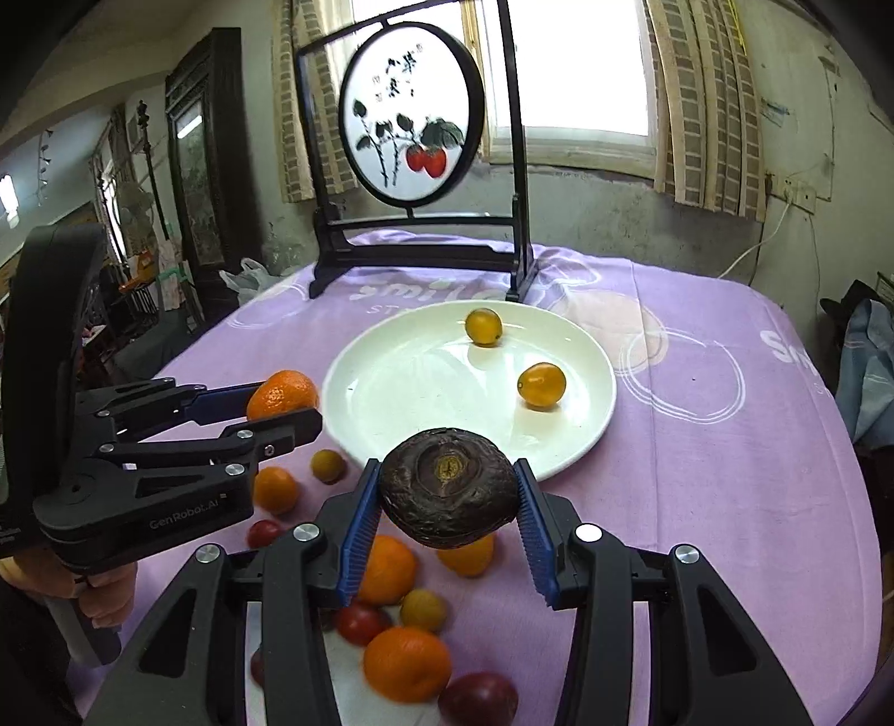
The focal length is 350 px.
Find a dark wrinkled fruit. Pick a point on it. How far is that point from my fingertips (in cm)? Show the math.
Where the fingertips would meet: at (451, 475), depth ≈ 12.9 cm
Dark wrinkled fruit: at (448, 487), depth ≈ 10.3 cm
Ahead = object depth − fingertip depth = 10.3 − 12.9 = -2.6 cm
Right of the fingertips ≈ -0.1 cm
Down from the fingertips ≈ -0.3 cm
Distance = √(ahead² + right² + down²) = √((-2.6)² + (-0.1)² + (-0.3)²) = 2.6 cm
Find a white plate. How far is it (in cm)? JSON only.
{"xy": [414, 374], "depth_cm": 34.0}
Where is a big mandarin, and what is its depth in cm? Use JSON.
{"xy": [408, 664], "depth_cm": 11.9}
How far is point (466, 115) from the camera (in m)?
0.31
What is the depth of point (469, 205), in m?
1.03
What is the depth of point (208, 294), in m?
1.51
